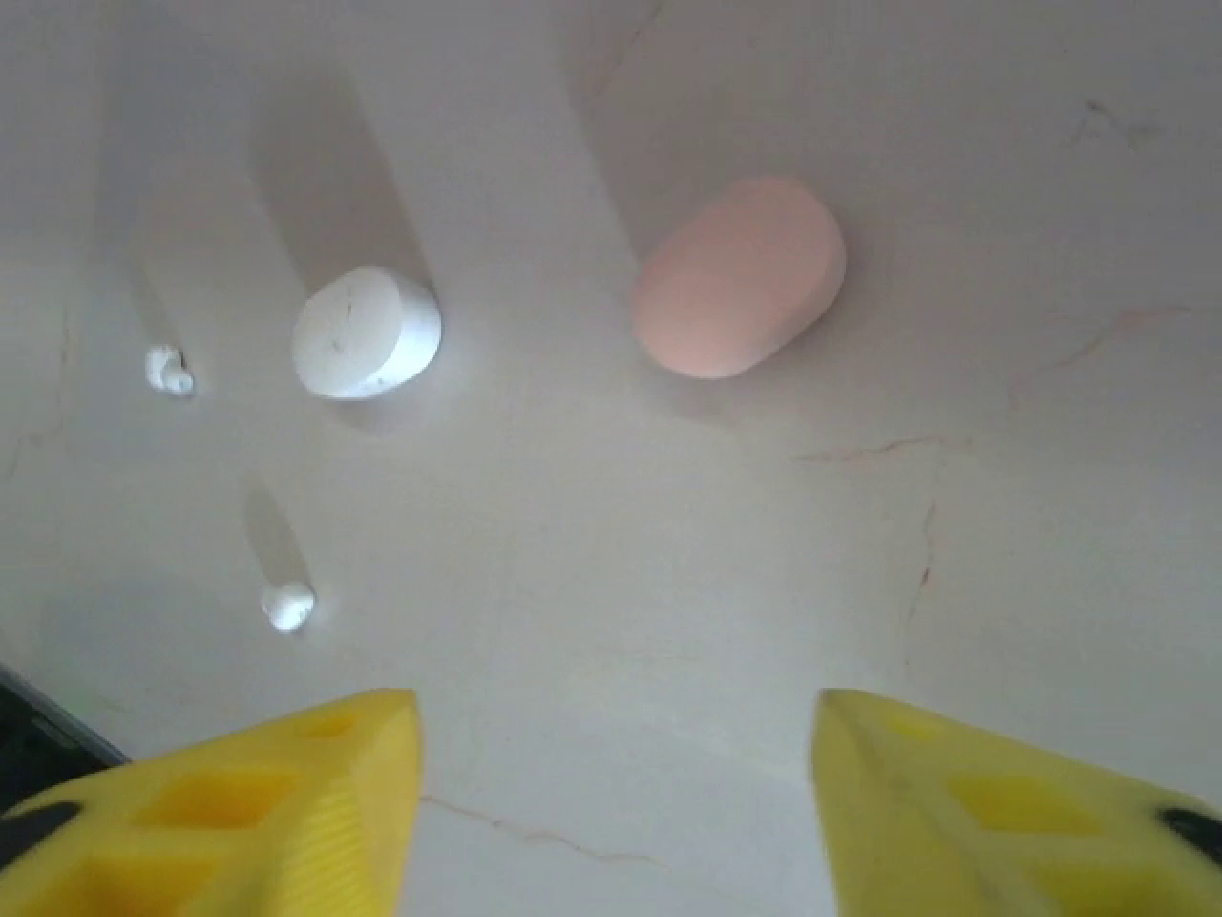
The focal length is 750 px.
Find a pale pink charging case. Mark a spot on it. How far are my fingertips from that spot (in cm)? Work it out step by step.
Where the fingertips would meet: pixel (617, 727), depth ≈ 9.4 cm
Pale pink charging case: pixel (745, 276), depth ≈ 19.8 cm
Forward = object depth − fingertip depth = 19.8 − 9.4 = 10.4 cm
Right of the fingertips ≈ 3.5 cm
Down from the fingertips ≈ -8.2 cm
Total distance = √(forward² + right² + down²) = √(10.4² + 3.5² + (-8.2)²) = 13.7 cm
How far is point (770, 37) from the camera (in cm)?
21.6
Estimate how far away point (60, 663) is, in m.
0.418
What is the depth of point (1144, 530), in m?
0.169
